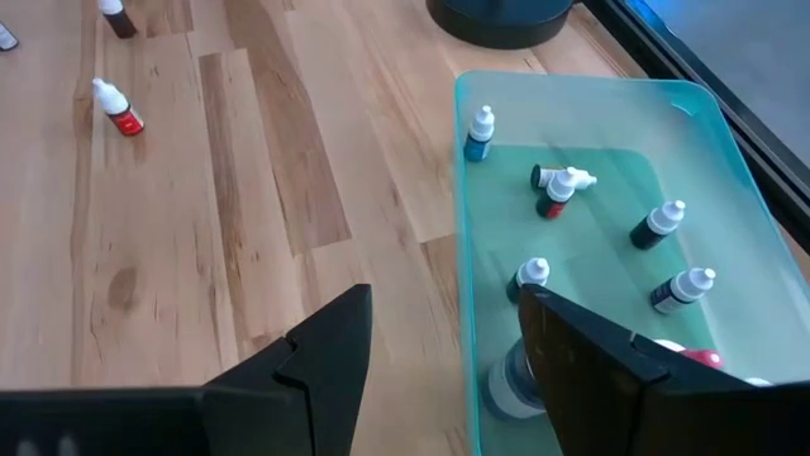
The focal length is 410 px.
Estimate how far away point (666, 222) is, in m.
0.273
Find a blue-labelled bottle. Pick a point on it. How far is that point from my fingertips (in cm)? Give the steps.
Where the fingertips would meet: pixel (452, 299), depth ≈ 10.9 cm
Blue-labelled bottle: pixel (482, 128), depth ≈ 30.9 cm
Forward = object depth − fingertip depth = 30.9 − 10.9 = 20.0 cm
Right of the fingertips ≈ 4.2 cm
Down from the fingertips ≈ -9.4 cm
Distance = √(forward² + right² + down²) = √(20.0² + 4.2² + (-9.4)²) = 22.5 cm
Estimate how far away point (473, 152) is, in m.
0.326
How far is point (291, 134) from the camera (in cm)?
33.9
